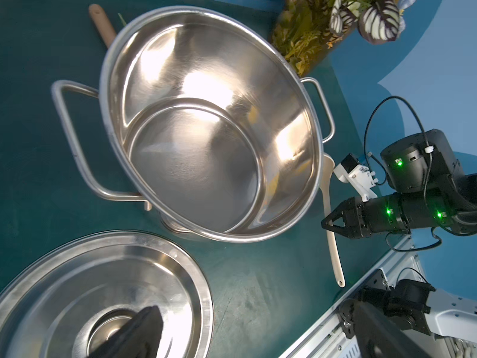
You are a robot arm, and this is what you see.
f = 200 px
gripper move toward the pot at (192, 60) (m; use signs: + is right and down and forward) = (-0.09, -0.11, 0.26)
